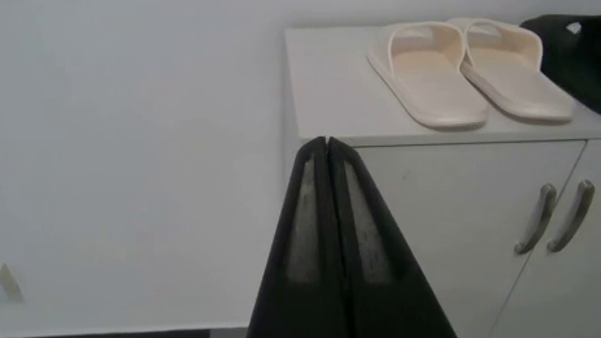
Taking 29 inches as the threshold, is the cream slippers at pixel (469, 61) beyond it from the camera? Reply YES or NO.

NO

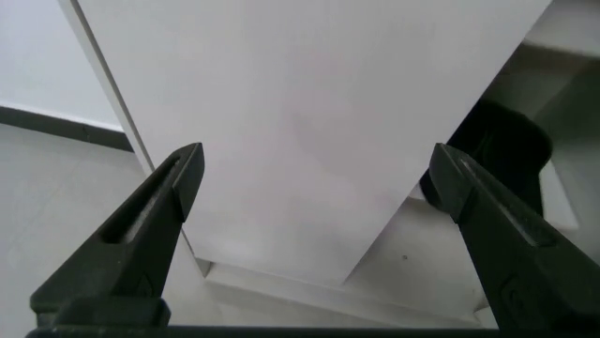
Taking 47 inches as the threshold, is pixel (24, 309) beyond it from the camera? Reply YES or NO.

NO

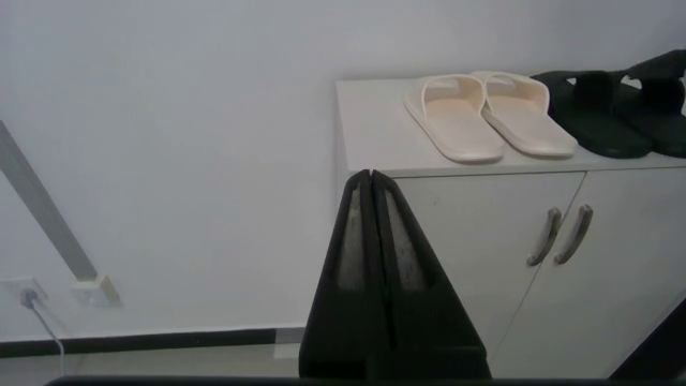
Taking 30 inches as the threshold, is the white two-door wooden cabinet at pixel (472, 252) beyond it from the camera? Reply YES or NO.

NO

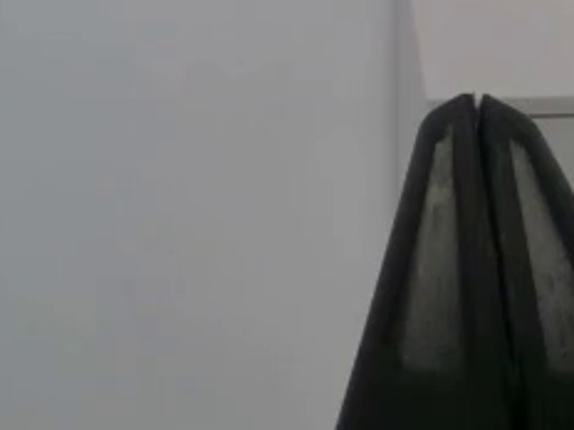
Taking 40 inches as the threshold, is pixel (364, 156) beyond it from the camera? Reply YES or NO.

NO

